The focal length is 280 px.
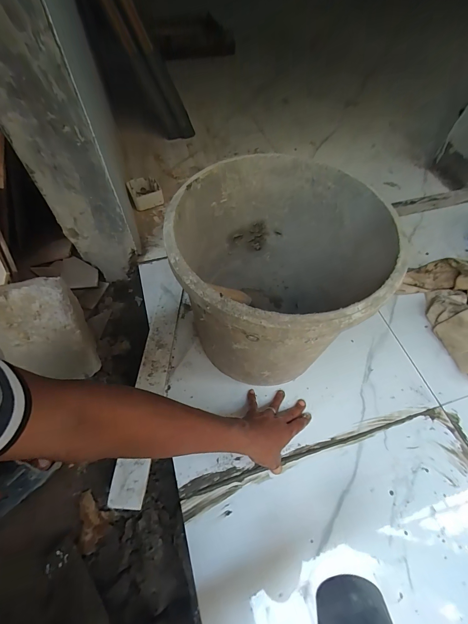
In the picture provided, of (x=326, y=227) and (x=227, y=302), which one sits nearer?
(x=227, y=302)

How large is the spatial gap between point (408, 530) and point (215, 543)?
29.6 centimetres

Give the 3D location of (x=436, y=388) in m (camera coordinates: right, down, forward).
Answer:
(0.396, 0.150, 0.556)

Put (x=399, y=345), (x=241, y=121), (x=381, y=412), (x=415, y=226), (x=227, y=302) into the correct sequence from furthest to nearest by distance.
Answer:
(x=241, y=121) → (x=415, y=226) → (x=399, y=345) → (x=381, y=412) → (x=227, y=302)

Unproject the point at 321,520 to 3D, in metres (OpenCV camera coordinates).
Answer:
(0.136, 0.323, 0.440)

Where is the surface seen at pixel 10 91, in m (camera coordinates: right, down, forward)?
(-0.290, -0.287, 0.368)

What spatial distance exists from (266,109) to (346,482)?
132.9 centimetres

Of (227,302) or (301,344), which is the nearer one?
(227,302)

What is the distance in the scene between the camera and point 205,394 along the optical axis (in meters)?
0.531

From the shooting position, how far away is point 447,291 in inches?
25.62

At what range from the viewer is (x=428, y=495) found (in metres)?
0.462

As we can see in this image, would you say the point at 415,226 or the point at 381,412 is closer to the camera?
the point at 381,412

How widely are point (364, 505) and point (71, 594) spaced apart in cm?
46.1

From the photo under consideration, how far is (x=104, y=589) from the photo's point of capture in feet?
1.376

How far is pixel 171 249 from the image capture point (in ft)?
1.085

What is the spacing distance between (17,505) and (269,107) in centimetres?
146.6

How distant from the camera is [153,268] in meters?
0.692

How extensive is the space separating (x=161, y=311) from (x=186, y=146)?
0.660 m

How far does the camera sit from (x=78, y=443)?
26.0 cm

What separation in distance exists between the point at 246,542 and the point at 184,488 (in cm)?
12.1

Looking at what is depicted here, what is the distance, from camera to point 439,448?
0.502 meters

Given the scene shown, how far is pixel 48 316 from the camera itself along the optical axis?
18.96 inches

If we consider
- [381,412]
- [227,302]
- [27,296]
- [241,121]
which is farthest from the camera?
[241,121]
